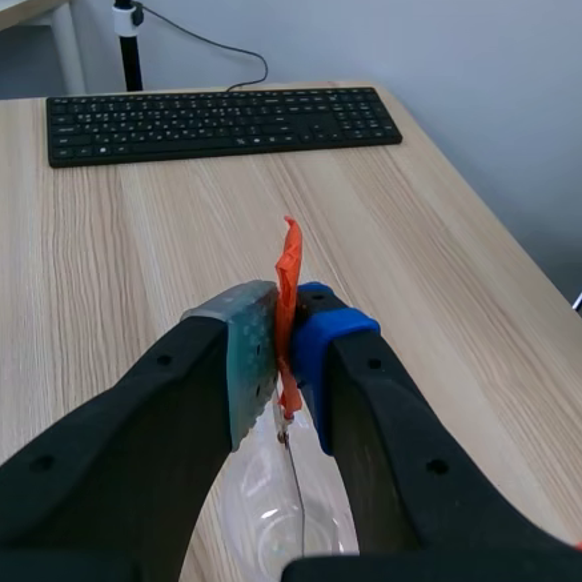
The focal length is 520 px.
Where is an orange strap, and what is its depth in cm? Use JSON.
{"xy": [281, 348], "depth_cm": 12.7}
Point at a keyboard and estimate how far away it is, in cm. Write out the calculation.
Pixel: (107, 128)
Endpoints: (48, 133), (390, 115)
Size in pixels = √((390 − 48)² + (133 − 115)²) = 342 px
Real size ≈ 42.0 cm
Distance from the camera = focal length × real size ÷ size in pixels = 520 × 42.0 ÷ 342 = 63.9 cm
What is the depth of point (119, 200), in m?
0.540
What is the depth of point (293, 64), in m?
0.817
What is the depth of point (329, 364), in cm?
10.3
